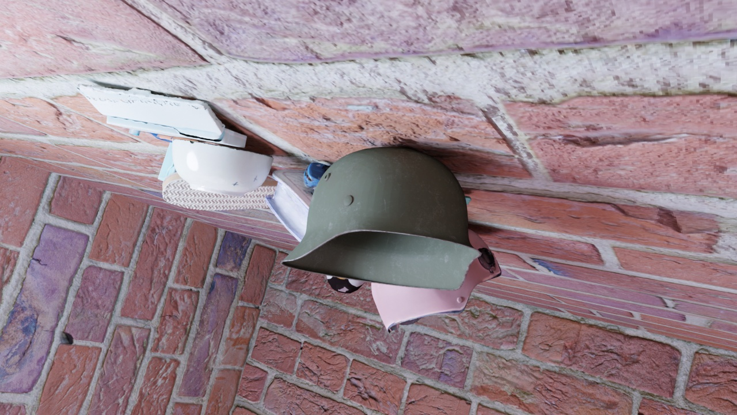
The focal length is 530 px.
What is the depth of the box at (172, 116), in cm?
73.5
